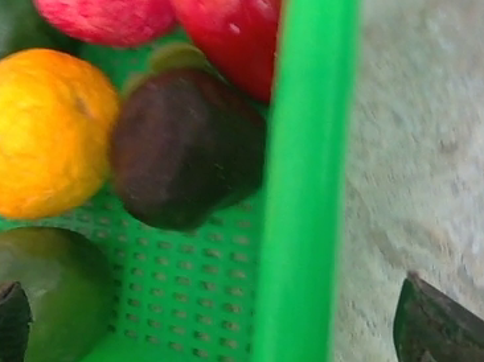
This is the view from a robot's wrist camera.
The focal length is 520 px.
Describe the move, relative to the hand, that would put the fingertips at the green tray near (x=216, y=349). In inches, please. Answer: Right: 0.1 inches; down: 3.8 inches; forward: 2.9 inches
How far off are the gripper fingertips from the yellow fruit near (x=31, y=122) in inches? Answer: 4.9 inches
